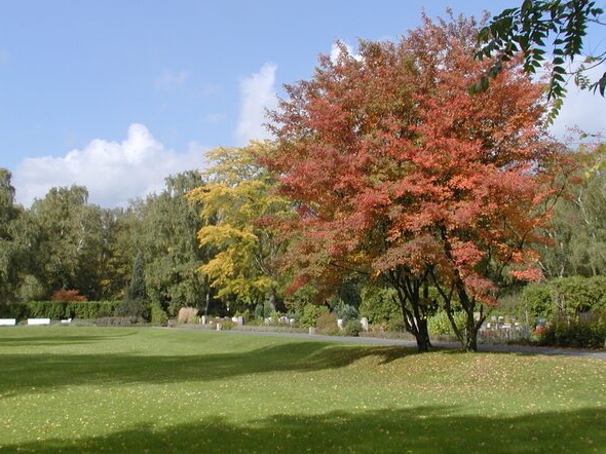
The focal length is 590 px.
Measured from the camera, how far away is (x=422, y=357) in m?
18.4

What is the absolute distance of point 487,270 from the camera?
1972cm

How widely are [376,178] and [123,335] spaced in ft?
111

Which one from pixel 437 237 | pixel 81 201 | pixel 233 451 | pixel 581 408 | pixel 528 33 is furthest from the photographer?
pixel 81 201

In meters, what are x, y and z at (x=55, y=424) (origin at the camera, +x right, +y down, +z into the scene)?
(-3.81, 3.05, 9.14)

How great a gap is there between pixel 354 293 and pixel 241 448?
118 ft

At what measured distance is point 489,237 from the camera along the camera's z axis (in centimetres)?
1671

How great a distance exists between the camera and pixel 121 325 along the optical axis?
189 feet

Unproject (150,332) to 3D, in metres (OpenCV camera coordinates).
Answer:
(-11.74, 8.11, 45.66)

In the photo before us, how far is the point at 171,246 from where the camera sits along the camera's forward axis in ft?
191

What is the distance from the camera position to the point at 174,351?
2975cm

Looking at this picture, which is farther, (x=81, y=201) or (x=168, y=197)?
(x=81, y=201)

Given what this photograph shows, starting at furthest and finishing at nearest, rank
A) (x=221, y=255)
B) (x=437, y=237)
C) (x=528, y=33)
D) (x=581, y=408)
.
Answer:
1. (x=221, y=255)
2. (x=437, y=237)
3. (x=581, y=408)
4. (x=528, y=33)

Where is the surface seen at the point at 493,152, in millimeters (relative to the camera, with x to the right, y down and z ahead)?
(5533, -2162, 17213)

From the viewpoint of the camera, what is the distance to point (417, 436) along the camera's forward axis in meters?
7.66

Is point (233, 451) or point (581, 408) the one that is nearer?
point (233, 451)

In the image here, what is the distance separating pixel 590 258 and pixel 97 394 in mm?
33130

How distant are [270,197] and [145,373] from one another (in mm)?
24434

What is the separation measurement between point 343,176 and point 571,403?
816cm

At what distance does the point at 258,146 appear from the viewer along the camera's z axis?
149ft

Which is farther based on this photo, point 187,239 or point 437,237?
point 187,239

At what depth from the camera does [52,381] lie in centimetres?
1593

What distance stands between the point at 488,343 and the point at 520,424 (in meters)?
15.9
